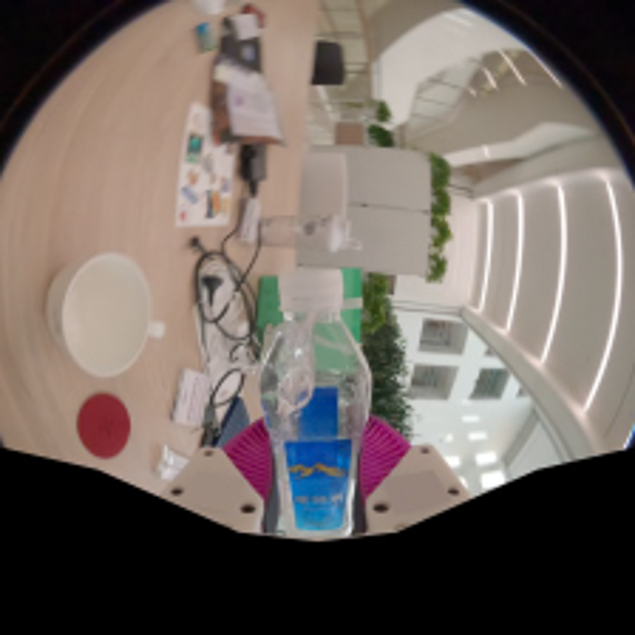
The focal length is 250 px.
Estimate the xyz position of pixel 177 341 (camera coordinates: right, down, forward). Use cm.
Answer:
(-22.4, 4.0, 34.5)

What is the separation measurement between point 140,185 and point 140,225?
55 millimetres

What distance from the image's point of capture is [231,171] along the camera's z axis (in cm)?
42.1

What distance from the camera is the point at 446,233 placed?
2.652 metres

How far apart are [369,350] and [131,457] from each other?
4.338 m

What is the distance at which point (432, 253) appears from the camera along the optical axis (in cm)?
277.5

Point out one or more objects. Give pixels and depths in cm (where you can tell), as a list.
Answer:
- round white bowl (109, 301): 15.1 cm
- small red disc (106, 426)
- clear plastic water bottle (316, 412)

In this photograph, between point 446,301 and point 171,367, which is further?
point 446,301

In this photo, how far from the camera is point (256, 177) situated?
1.573ft

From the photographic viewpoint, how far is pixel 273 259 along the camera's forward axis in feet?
2.347

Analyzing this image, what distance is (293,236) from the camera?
531 millimetres

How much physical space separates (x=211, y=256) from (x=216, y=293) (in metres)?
0.071

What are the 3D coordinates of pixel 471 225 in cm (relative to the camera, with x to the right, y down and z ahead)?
(433.0, -256.4, 567.6)

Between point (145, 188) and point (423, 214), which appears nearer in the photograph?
point (145, 188)

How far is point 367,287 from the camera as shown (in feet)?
10.066

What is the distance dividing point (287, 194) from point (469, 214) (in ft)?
22.989

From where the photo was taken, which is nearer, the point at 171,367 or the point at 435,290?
the point at 171,367

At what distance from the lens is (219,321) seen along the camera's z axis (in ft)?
1.491
